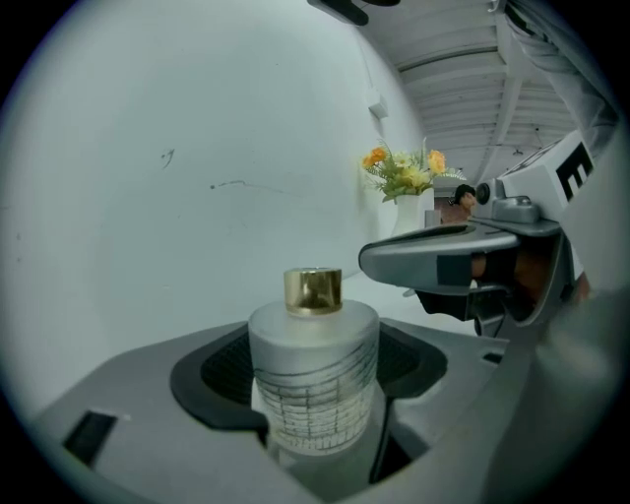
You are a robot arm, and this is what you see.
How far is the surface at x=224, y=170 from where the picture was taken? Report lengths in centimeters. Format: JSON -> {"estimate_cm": 15.9}
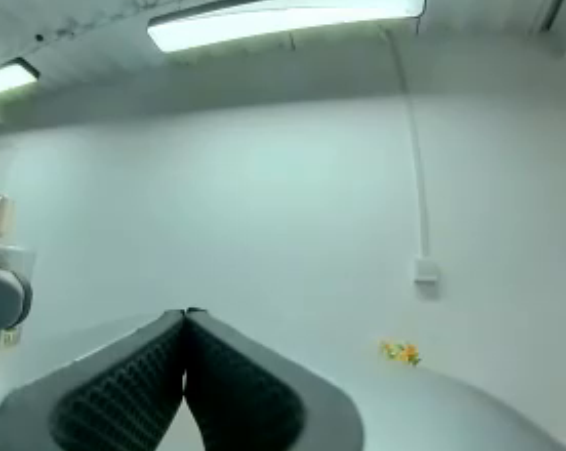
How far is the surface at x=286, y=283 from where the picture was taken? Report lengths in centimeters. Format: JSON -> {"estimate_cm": 135.3}
